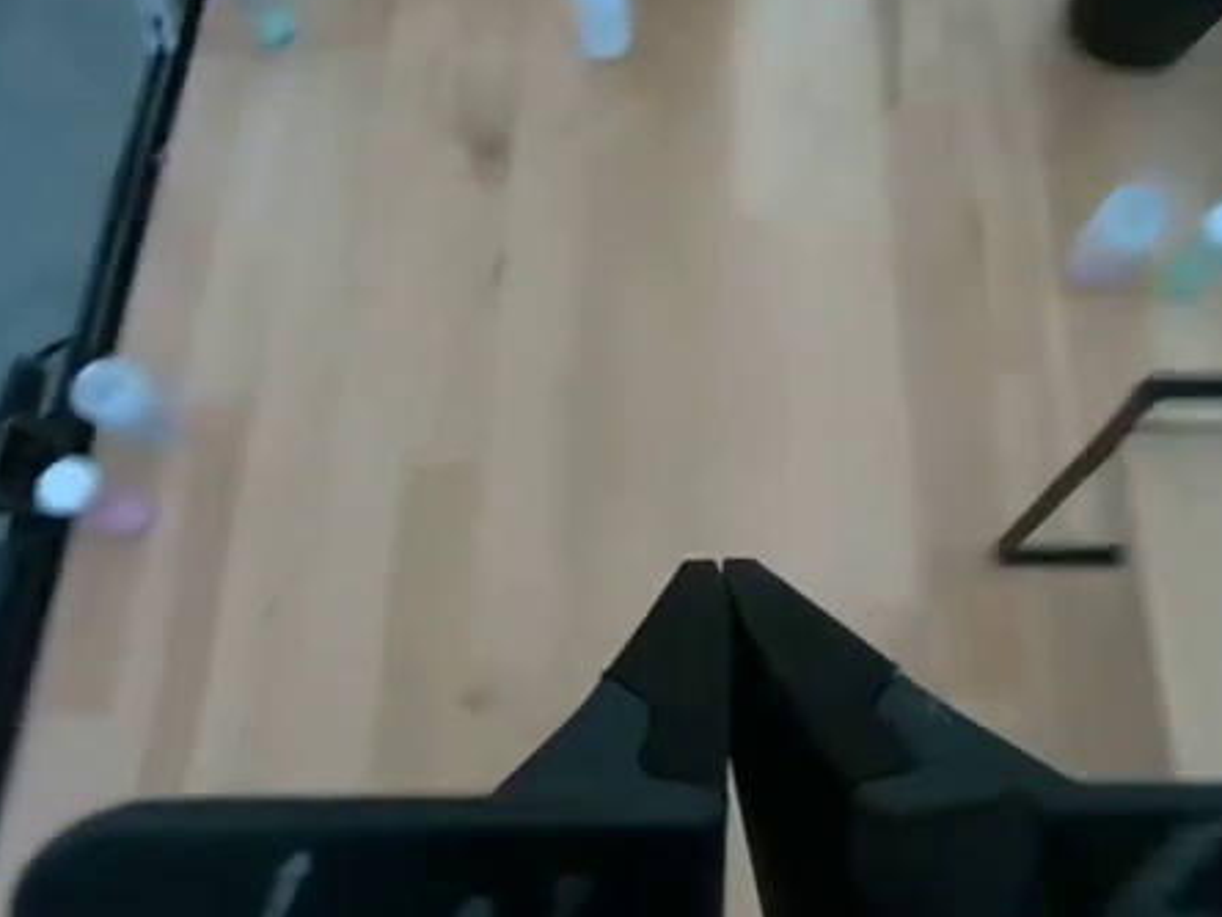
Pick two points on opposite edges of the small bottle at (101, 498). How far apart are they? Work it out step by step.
Real size ~ 6.3 cm
Opposite edges: (41, 477), (152, 517)
Apparent size = sqrt((152 - 41)**2 + (517 - 477)**2) = 118 px
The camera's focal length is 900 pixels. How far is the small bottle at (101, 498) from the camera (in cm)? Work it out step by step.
Distance from the camera = focal length * real size / apparent size = 900 * 6.3 / 118 = 48.1 cm
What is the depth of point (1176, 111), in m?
0.556
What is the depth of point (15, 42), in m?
1.769
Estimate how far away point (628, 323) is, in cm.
52.6
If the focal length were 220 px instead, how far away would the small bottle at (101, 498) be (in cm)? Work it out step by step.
Distance from the camera = focal length * real size / apparent size = 220 * 6.3 / 118 = 11.7 cm
